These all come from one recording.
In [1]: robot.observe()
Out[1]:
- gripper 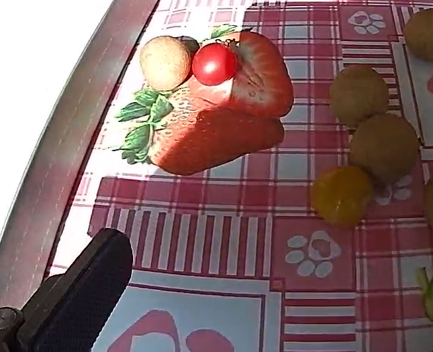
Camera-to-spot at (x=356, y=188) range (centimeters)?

13.3

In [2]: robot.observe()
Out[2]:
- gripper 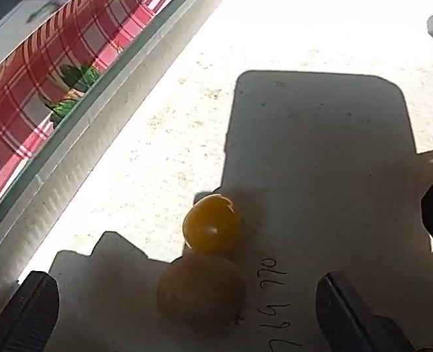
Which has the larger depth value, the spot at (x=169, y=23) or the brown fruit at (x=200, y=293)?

spot at (x=169, y=23)

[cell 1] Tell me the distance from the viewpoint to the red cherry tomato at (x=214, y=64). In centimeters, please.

17.6

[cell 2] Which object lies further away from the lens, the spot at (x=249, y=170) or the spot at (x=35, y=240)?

spot at (x=249, y=170)

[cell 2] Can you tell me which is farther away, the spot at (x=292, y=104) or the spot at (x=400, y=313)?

spot at (x=292, y=104)

